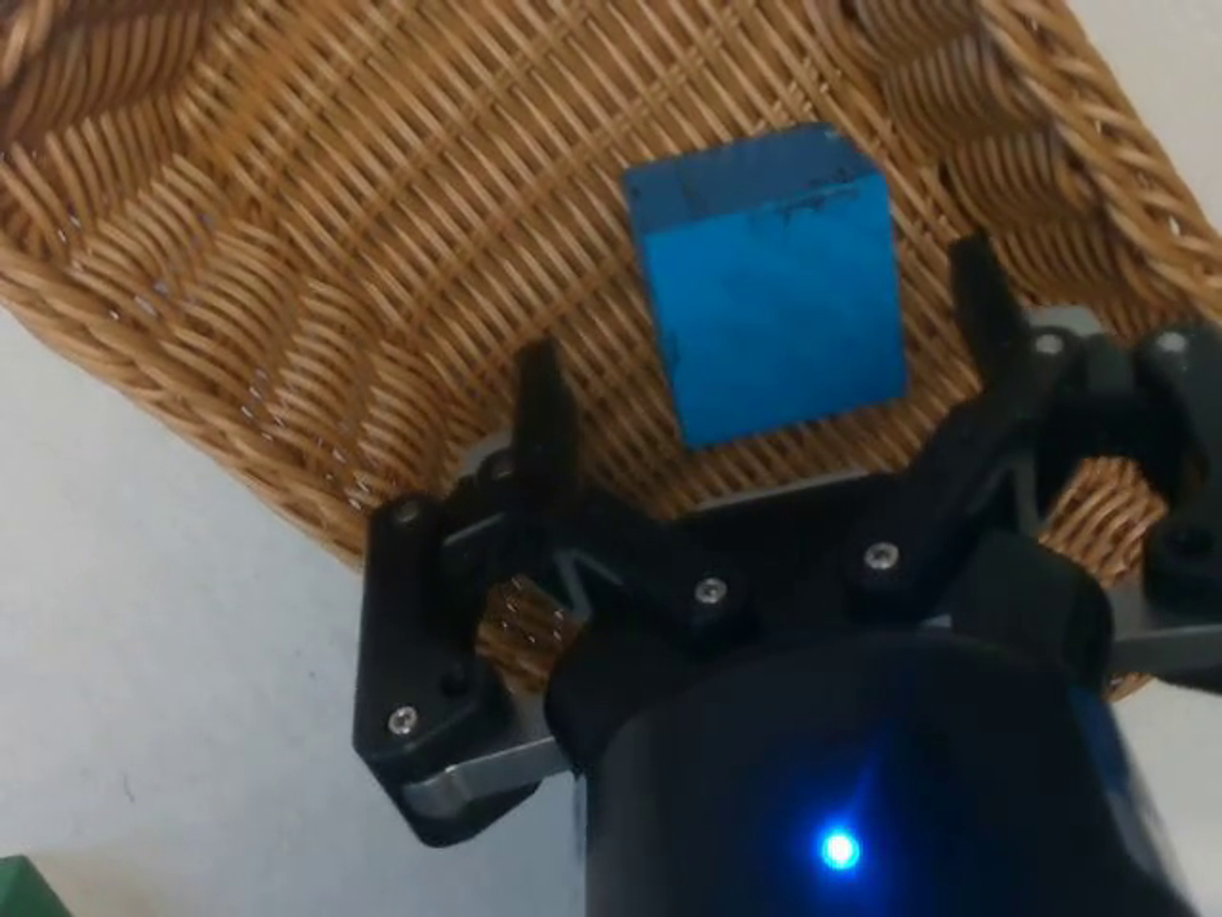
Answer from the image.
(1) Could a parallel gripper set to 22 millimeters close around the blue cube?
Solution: Nope.
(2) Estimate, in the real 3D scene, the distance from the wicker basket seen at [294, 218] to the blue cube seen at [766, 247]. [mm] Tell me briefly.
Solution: 120 millimeters or so.
